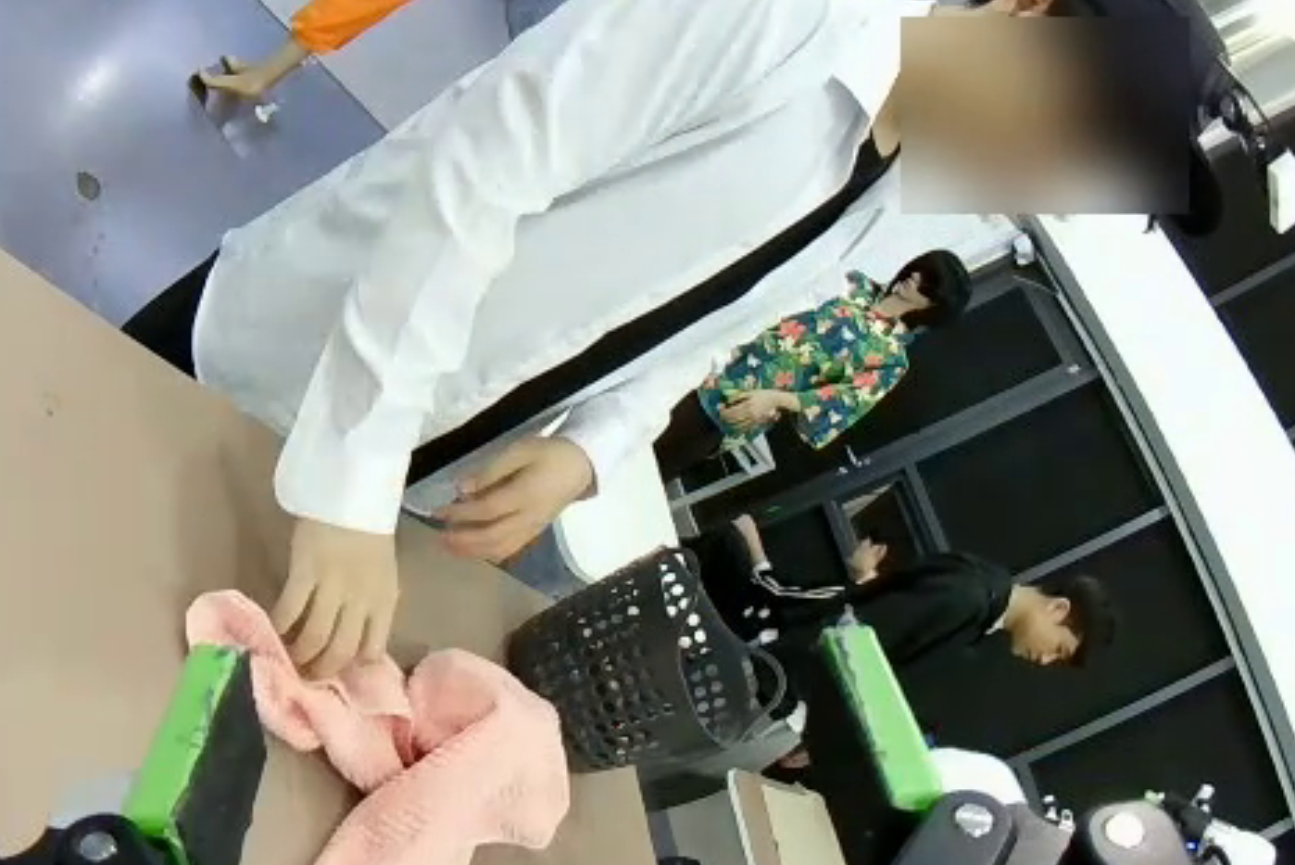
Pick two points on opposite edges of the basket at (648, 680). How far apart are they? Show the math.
Real span ≈ 21.9 cm
Edge pixels: (586, 588), (691, 758)
Span in the image = √((691 - 586)² + (758 - 588)²) = 200 px
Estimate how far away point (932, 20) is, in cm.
79.4
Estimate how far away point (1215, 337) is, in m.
3.622
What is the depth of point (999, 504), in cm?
406.4
